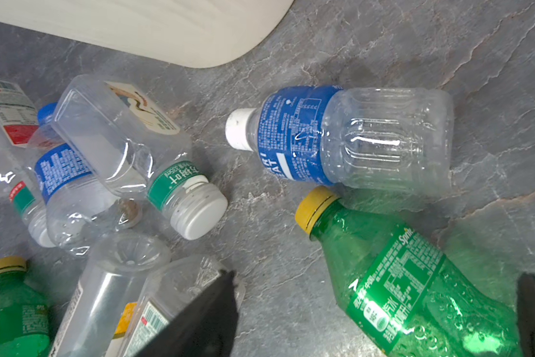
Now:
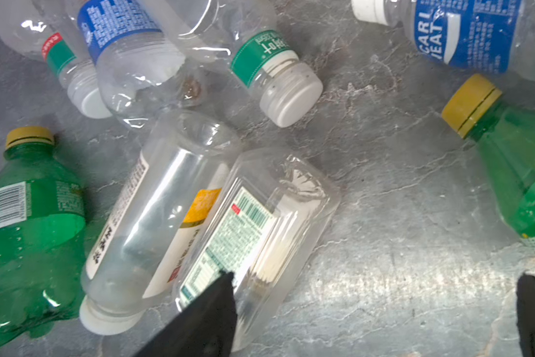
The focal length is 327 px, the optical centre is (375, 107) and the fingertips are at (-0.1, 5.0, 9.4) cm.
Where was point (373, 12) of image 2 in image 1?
[242, 145]
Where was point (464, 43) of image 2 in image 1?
[294, 171]
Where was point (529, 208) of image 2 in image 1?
[344, 296]
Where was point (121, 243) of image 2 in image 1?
out of view
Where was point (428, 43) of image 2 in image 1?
[273, 172]
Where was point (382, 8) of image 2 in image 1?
[247, 142]
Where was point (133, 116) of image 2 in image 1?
[76, 246]
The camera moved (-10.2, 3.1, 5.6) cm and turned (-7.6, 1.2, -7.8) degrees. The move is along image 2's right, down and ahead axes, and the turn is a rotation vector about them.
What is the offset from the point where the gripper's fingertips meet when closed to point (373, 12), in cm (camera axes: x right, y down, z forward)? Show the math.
Same point in image 1: (242, 145)
Lens distortion: small
Corrected for the turn = (242, 145) rotated by (7.6, -1.2, 7.8) degrees = (233, 83)
Disparity in x = 233 - 373 = -140 px
Pixels from centre = 233 - 375 = -142 px
Depth = (focal length · move right - pixels from centre · move ahead) / disparity = (327 · (-10.2) - (-142) · 5.6) / (-140) = (-3335.4 - (-795.2)) / (-140) = -2540.2 / (-140) = 18.1 cm
Right of the camera ≈ -0.1 cm
Down from the camera ≈ -4.9 cm
From the fingertips = (right, down, depth) - fingertips = (-0.1, -4.9, 18.1) - (-0.1, 5.0, 9.4) = (0.0, -9.9, 8.7) cm
If I closed now, would that point be between the fingertips? no
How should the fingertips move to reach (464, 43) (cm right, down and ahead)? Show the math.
Same point in image 1: (294, 171)
Lens distortion: small
Corrected for the turn = (294, 171) rotated by (7.6, -1.2, 7.8) degrees = (283, 115)
Disparity in x = 283 - 464 = -181 px
Pixels from centre = 283 - 375 = -92 px
Depth = (focal length · move right - pixels from centre · move ahead) / disparity = (327 · (-10.2) - (-92) · 5.6) / (-181) = (-3335.4 - (-515.2)) / (-181) = -2820.2 / (-181) = 15.6 cm
Right of the camera ≈ 4.3 cm
Down from the camera ≈ -2.8 cm
From the fingertips = (right, down, depth) - fingertips = (4.3, -2.8, 15.6) - (-0.1, 5.0, 9.4) = (4.4, -7.8, 6.2) cm
If I closed now, would that point be between the fingertips? no
